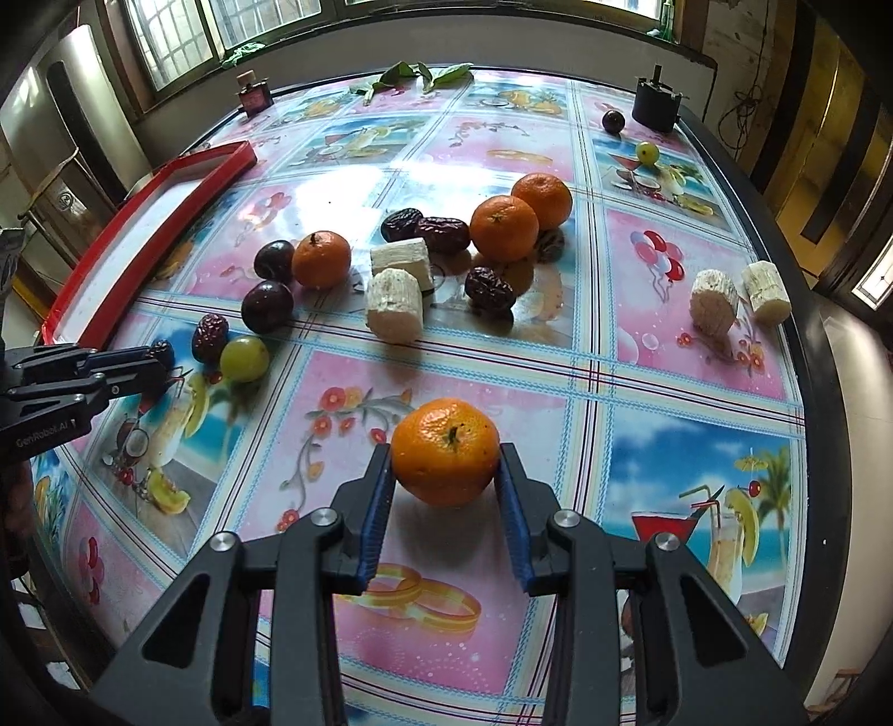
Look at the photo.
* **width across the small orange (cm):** 3.5
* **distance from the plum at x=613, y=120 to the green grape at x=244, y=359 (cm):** 38.9
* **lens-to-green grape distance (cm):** 14.6
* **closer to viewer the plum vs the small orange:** small orange
